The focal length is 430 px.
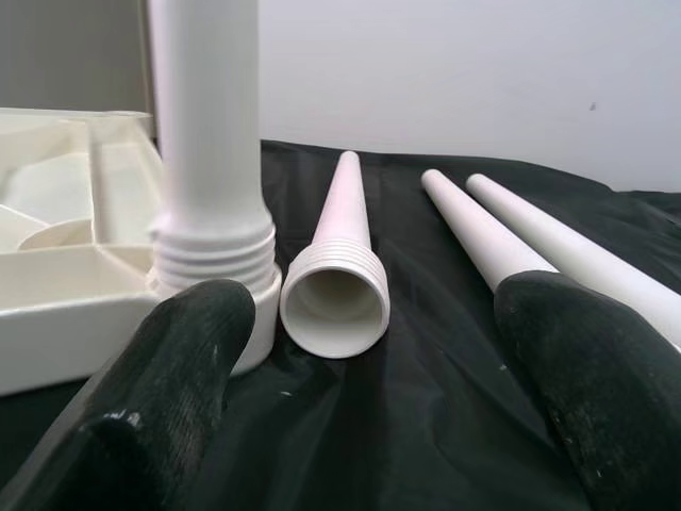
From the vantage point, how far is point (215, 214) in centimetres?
14.3

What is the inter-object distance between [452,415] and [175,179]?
129mm

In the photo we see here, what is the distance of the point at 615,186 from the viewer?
588 millimetres

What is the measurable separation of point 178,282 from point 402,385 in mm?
95

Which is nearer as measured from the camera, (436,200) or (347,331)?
(347,331)

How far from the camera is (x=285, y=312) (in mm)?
181

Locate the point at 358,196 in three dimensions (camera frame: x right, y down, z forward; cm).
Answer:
(1.3, -3.9, 31.2)

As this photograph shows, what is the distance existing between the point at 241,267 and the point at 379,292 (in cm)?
5.6

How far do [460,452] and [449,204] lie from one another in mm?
221

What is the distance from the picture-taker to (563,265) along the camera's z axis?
0.233 m

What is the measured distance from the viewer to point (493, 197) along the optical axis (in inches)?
14.27

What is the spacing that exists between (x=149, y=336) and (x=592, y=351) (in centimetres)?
7.2

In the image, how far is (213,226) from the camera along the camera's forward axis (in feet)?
0.471

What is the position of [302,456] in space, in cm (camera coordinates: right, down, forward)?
(-1.2, 6.7, 13.9)

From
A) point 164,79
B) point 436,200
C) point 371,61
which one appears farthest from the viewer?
point 371,61

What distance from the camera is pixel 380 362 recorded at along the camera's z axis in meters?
0.187

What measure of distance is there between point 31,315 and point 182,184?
6.3 centimetres

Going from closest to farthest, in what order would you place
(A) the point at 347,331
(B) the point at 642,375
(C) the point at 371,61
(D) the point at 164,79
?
(B) the point at 642,375 < (D) the point at 164,79 < (A) the point at 347,331 < (C) the point at 371,61

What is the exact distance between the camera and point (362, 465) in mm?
137

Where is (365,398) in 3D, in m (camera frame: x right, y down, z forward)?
(0.010, 0.057, 0.166)

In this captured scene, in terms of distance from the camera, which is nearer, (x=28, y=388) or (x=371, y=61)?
(x=28, y=388)

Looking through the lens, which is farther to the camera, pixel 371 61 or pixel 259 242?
pixel 371 61

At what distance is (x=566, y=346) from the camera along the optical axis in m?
0.075
